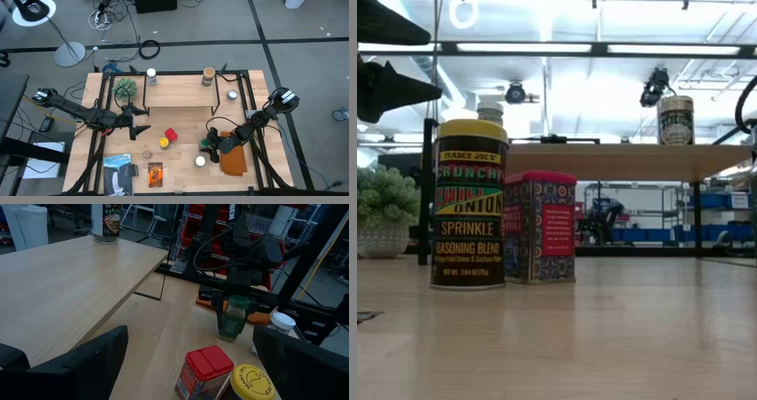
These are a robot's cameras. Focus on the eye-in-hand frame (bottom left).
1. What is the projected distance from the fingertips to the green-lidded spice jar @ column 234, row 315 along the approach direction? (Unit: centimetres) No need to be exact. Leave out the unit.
27
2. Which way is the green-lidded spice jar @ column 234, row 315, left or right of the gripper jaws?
right
